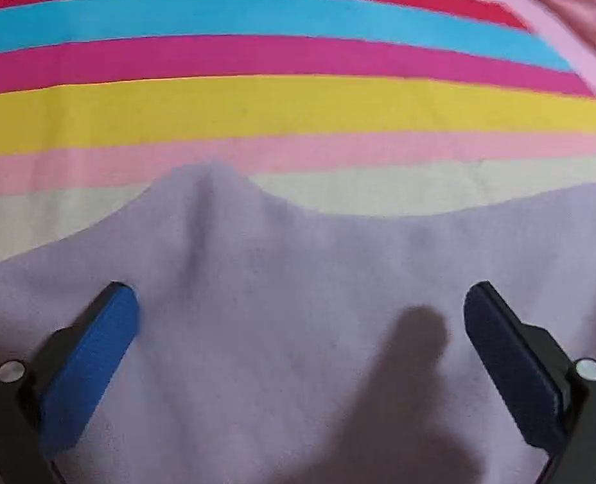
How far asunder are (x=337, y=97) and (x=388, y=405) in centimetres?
15.1

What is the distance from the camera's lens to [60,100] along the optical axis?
159 mm

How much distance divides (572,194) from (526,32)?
0.880ft

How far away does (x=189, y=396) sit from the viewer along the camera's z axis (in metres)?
0.107

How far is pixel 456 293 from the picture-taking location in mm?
144

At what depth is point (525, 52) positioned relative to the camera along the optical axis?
29.8 centimetres

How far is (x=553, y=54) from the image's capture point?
0.321 metres

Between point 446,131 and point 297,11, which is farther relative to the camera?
point 297,11

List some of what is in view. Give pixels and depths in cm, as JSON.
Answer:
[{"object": "lilac pants", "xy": [305, 333], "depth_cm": 12.5}, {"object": "striped blanket", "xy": [209, 102], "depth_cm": 17.7}]

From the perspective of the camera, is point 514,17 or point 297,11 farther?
point 514,17

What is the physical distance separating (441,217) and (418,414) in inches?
3.30

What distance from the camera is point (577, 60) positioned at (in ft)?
1.843

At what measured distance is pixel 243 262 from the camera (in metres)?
0.129

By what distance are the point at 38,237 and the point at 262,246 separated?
0.276 feet

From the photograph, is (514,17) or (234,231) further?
(514,17)

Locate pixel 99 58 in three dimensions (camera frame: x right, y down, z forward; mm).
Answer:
(-109, -95, 179)

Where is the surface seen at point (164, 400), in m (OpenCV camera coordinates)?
(-0.039, 0.048, 0.106)

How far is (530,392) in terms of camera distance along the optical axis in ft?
0.246
